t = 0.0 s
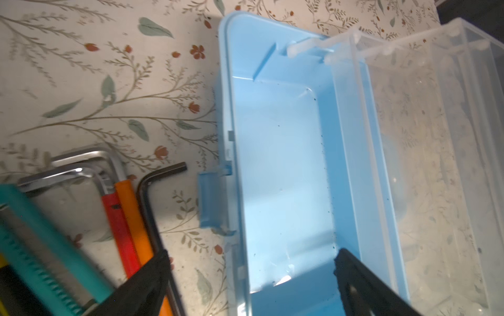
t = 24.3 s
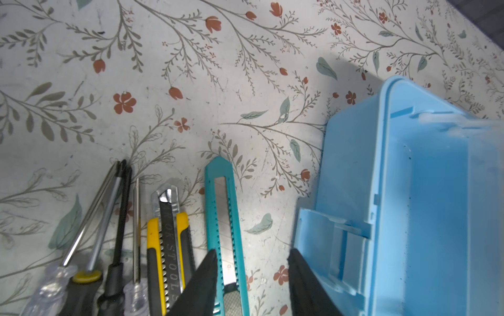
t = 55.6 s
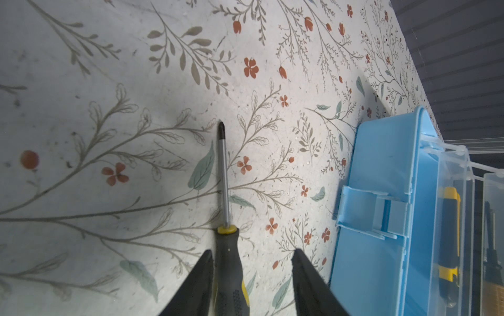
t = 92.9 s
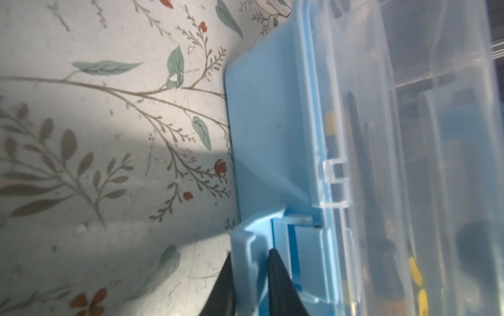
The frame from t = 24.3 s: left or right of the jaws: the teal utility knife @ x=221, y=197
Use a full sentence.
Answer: Relative to my fingers, the teal utility knife @ x=221, y=197 is on my left.
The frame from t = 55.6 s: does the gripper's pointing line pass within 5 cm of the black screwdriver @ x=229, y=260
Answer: Yes
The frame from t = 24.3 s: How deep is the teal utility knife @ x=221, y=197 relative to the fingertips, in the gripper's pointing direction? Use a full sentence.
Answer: Ignoring sideways offset, the teal utility knife @ x=221, y=197 is ahead of the fingertips along the gripper's pointing direction by 6.5 cm.
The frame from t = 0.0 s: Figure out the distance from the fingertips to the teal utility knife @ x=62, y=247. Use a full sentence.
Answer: The teal utility knife @ x=62, y=247 is located 13.7 cm from the end effector's fingertips.
